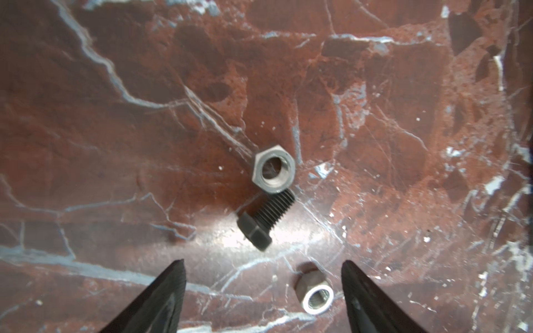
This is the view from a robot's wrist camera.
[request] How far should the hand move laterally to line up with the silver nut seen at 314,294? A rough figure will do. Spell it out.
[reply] right thirty-seven millimetres
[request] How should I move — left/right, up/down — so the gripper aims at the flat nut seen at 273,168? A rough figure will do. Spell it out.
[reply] right six millimetres and up thirty-five millimetres
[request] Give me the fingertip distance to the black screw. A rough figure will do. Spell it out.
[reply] twenty-four millimetres
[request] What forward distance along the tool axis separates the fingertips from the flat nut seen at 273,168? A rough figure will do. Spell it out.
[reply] forty millimetres
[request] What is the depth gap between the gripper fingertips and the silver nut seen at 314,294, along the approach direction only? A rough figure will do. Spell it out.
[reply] twenty-one millimetres
